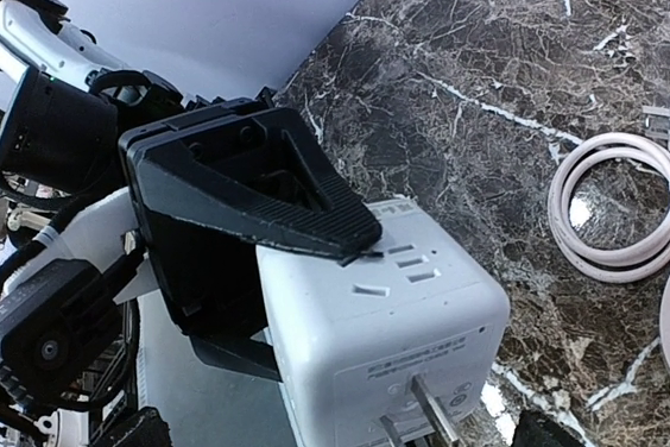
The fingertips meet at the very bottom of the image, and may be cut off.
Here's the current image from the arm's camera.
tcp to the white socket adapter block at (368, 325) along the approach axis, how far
0.005 m.
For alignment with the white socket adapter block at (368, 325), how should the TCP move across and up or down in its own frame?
0.006 m to the right, 0.033 m up.
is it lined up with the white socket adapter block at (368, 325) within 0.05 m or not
Yep.
